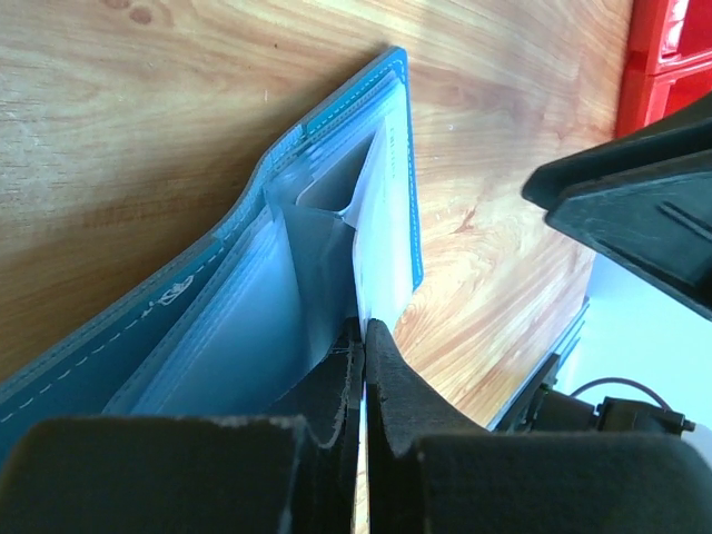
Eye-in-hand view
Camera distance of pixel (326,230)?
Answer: Looks like 12.6 cm.
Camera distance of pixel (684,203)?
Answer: Looks like 15.7 cm.
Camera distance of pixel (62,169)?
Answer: Looks like 8.8 cm.
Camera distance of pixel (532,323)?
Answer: Looks like 45.3 cm.
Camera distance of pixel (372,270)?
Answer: Looks like 14.8 cm.
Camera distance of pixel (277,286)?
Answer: Looks like 12.6 cm.
